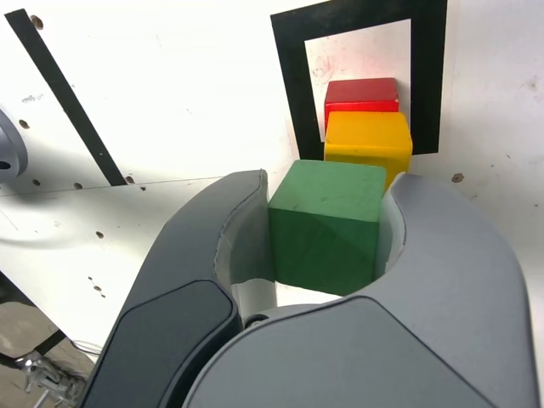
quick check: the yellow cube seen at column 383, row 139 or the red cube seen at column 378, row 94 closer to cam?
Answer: The yellow cube.
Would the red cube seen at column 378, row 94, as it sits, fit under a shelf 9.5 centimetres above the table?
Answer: Yes.
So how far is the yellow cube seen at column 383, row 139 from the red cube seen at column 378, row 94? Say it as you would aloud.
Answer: Four centimetres.
